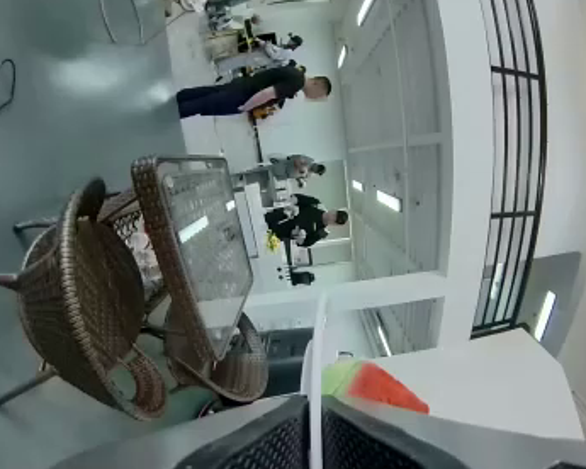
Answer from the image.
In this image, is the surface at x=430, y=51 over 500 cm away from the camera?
No
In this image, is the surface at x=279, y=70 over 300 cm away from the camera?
No
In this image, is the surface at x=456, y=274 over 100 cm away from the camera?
Yes
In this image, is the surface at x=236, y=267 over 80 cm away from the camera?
Yes
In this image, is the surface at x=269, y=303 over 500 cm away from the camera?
No
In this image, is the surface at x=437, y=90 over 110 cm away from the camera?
Yes
